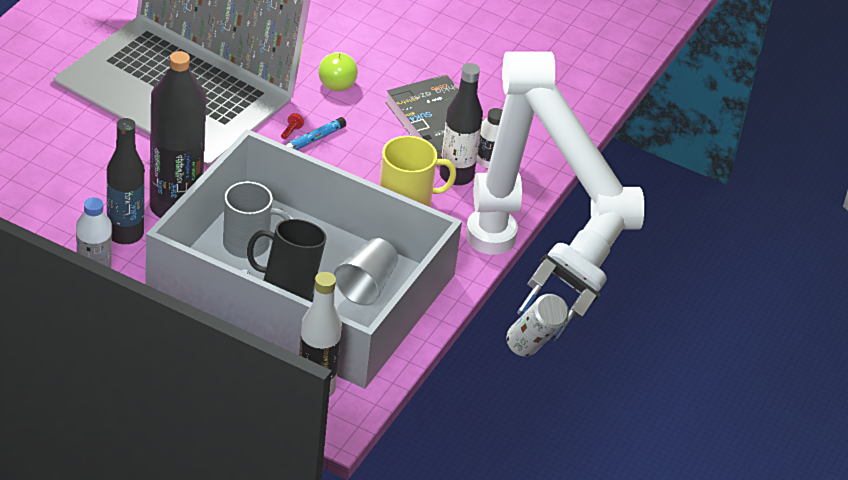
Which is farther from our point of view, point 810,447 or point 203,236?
point 810,447

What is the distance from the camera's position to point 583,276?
3494 millimetres

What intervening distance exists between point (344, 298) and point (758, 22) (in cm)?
151.2

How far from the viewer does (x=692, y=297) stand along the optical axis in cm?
493.1

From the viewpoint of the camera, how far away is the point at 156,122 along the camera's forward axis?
372.5 centimetres

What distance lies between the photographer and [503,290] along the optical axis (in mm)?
4895

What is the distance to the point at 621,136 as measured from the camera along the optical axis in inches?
207.44

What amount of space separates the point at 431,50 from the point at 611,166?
1.067m

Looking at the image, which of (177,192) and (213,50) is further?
(213,50)

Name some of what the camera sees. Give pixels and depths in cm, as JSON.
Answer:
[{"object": "mug", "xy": [413, 169], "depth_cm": 393.9}, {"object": "can", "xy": [537, 325], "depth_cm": 341.0}]

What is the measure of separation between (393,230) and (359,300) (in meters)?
0.139

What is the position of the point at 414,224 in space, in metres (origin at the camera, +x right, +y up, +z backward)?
(-0.015, 0.025, -3.781)

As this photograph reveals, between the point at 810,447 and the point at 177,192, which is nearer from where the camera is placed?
the point at 177,192

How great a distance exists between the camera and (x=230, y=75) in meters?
4.118

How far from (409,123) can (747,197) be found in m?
1.346

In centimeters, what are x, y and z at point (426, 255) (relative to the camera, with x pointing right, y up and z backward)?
(0.4, -2.5, -381.1)

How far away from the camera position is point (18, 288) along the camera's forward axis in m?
3.418

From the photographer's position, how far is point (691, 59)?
198.56 inches
